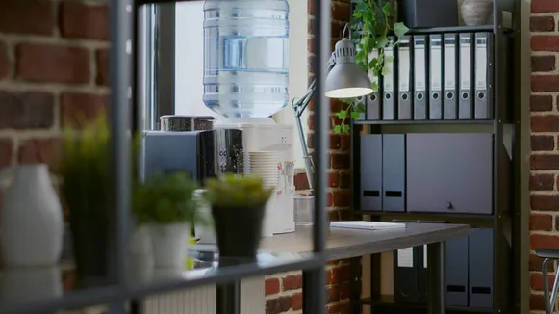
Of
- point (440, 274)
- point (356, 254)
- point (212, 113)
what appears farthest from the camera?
point (212, 113)

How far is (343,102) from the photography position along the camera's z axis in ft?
14.5

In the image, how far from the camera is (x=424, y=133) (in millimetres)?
4385

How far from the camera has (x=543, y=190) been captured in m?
4.27

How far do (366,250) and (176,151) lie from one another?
60cm

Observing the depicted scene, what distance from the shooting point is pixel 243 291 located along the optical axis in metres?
3.52

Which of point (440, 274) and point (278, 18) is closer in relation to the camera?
point (440, 274)

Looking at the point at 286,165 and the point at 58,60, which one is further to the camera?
the point at 286,165

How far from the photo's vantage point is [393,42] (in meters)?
4.30

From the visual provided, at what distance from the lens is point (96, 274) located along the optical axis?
1307mm

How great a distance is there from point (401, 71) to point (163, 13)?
1.14 metres

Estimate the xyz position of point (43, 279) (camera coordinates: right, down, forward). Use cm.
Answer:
(-30, 16, 126)

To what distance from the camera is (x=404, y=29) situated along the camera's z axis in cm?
423

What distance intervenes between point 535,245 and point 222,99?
1556 mm

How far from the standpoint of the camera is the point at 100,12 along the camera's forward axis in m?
1.60

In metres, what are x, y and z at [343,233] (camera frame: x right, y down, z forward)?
(0.19, 0.23, 2.97)

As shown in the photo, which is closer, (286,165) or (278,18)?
(286,165)

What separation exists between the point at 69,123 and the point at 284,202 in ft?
4.77

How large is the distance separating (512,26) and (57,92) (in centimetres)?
315

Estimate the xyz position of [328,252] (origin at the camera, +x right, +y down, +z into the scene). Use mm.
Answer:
(126, 246, 2492)

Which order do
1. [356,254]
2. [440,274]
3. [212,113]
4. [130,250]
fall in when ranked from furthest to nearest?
1. [212,113]
2. [440,274]
3. [356,254]
4. [130,250]

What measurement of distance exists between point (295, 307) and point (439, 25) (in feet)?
4.57

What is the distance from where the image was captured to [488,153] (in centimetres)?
417
